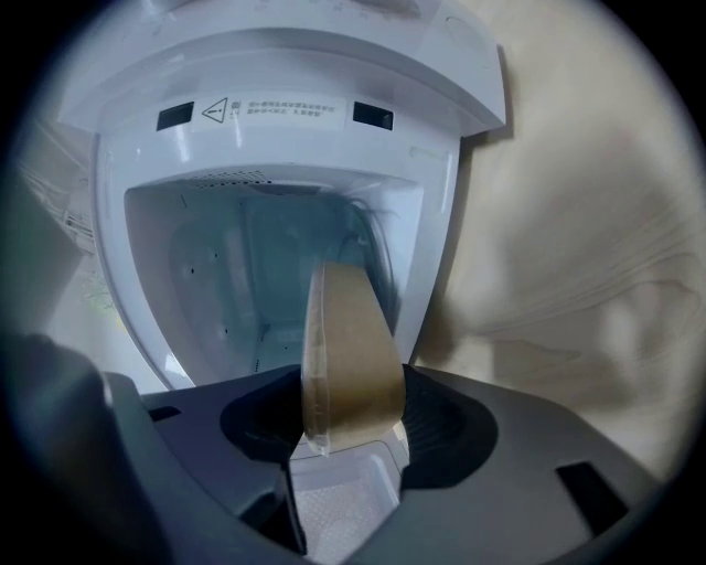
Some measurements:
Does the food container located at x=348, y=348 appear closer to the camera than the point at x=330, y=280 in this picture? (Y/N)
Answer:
Y
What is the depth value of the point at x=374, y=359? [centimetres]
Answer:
~8.4 cm
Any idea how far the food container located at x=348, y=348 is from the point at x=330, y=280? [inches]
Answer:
~2.2 in
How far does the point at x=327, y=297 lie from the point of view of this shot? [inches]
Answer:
~4.4 in
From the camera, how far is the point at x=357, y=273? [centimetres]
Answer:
~14.9 cm
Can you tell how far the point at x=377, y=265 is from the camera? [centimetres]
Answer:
~15.4 cm
